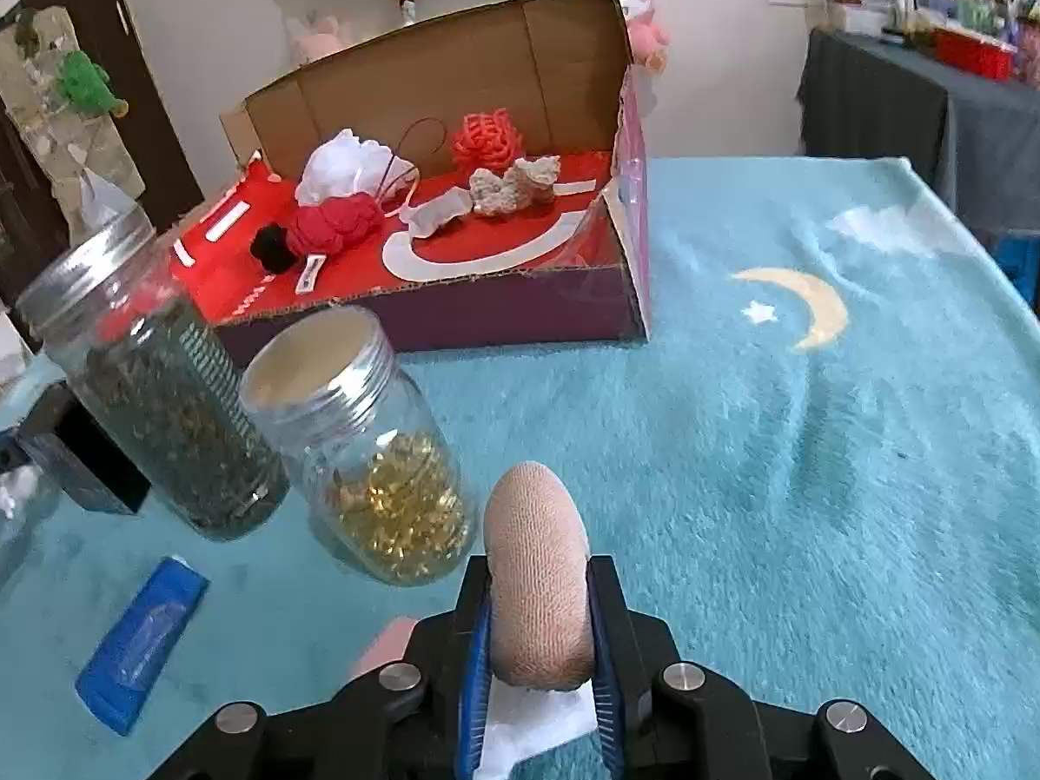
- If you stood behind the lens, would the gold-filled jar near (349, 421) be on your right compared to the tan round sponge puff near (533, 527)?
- no
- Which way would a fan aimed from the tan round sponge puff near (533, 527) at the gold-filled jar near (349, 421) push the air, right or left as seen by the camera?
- left
